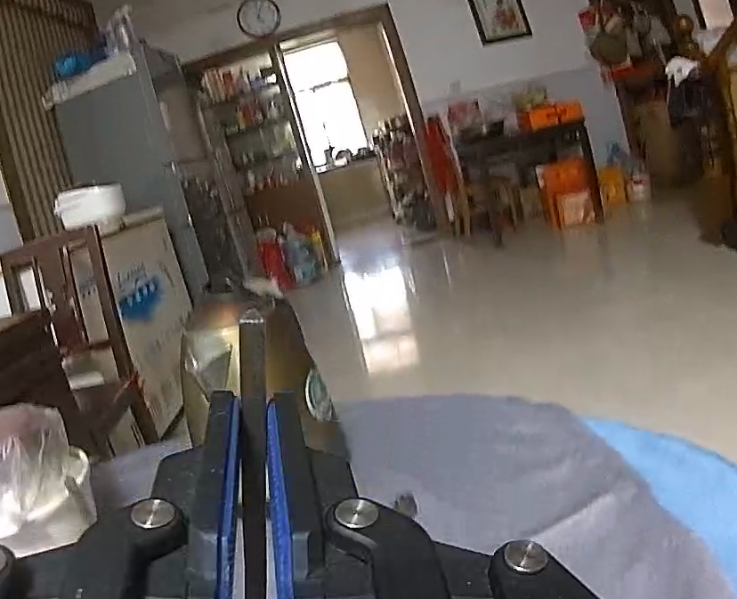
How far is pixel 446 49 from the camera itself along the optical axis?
413.7cm

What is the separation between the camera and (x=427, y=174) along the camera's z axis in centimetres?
444.3

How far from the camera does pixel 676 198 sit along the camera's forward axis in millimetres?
3763

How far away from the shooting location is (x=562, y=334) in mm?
2188

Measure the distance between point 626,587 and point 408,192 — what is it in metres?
4.578

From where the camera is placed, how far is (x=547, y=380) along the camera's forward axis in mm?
1861

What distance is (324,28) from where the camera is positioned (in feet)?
13.376

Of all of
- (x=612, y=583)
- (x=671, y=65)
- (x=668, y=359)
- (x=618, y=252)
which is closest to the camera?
(x=612, y=583)

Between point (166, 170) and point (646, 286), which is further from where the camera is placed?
point (166, 170)

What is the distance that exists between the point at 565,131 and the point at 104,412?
3.535 m

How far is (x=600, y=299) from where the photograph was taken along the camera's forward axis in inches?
94.63

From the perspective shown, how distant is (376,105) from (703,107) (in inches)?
112.02

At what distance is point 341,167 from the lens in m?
4.730

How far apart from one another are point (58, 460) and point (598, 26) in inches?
195.53

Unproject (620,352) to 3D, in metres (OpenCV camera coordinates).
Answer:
(0.953, 0.203, 1.894)

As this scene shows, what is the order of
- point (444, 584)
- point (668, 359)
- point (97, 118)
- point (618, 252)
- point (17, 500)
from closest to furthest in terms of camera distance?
point (444, 584) → point (17, 500) → point (668, 359) → point (97, 118) → point (618, 252)

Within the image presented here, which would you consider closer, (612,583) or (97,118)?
(612,583)

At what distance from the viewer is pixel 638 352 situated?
72.98 inches

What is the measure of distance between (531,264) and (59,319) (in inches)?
101.74

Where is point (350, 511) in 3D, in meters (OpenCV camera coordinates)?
(-0.002, 0.033, 0.081)

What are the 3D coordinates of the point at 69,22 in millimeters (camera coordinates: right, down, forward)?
(-1920, -1865, 2917)

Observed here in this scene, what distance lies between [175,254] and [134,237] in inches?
21.28
